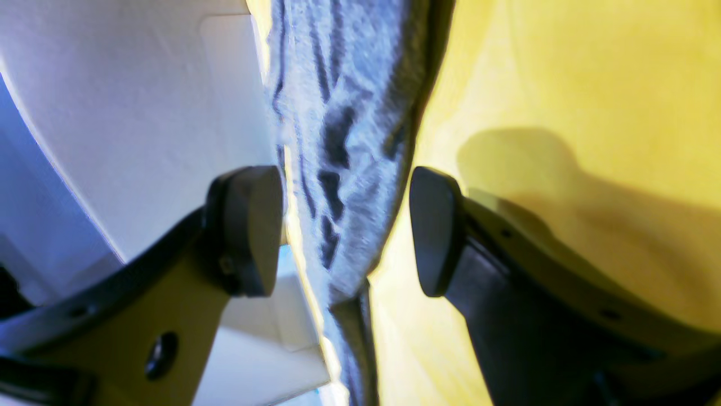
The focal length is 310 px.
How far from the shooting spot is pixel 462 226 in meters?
0.086

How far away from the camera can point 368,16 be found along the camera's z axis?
175 millimetres
